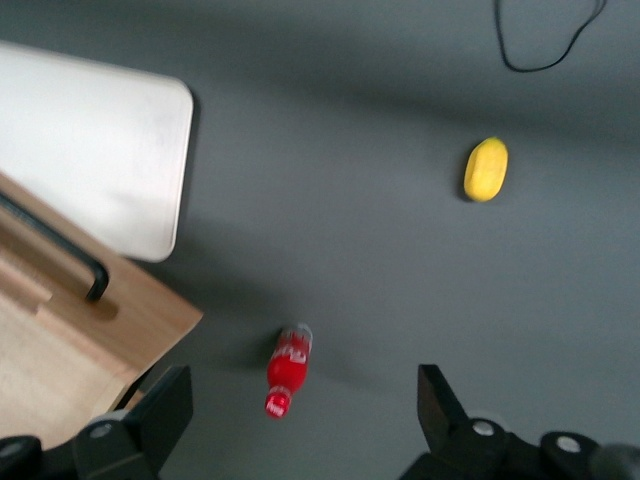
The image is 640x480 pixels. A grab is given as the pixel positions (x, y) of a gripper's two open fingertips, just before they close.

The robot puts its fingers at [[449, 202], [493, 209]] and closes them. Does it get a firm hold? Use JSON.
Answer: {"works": false, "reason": "slips"}

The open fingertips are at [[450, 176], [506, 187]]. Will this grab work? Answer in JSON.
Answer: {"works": true}

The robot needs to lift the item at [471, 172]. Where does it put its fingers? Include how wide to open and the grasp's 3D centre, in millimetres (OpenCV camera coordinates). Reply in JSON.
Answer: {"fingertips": [[453, 164], [509, 172]], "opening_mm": 80, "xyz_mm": [221, -102, 540]}

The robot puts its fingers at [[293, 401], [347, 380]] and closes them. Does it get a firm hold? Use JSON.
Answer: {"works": false, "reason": "finger_hits_object"}

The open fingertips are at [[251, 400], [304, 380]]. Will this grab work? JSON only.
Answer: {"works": true}

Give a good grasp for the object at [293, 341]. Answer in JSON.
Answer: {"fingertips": [[253, 381], [308, 399]]}

